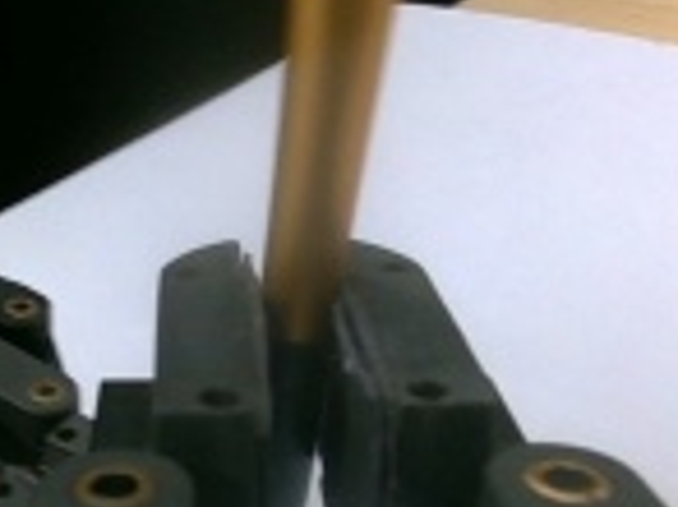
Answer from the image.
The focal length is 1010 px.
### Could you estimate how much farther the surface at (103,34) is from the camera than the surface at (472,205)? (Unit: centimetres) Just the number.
48.8

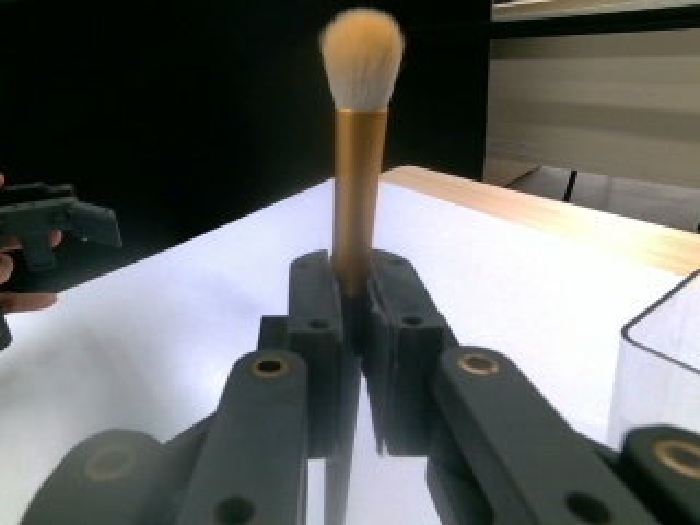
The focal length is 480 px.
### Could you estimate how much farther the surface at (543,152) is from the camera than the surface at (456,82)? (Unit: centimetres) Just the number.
34.9

